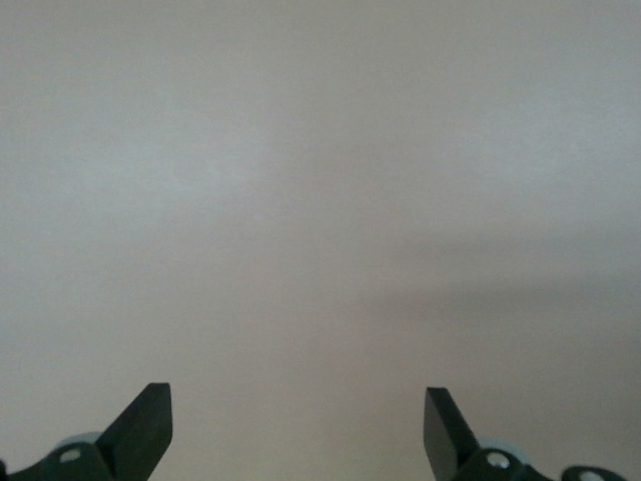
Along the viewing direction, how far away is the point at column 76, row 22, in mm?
approximately 610 mm
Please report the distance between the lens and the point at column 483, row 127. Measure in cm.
approximately 63 cm
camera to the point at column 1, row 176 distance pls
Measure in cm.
approximately 63 cm
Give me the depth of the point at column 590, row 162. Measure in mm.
approximately 632 mm
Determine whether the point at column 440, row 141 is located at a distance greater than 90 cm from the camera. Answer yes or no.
no
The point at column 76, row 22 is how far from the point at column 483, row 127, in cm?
approximately 60 cm
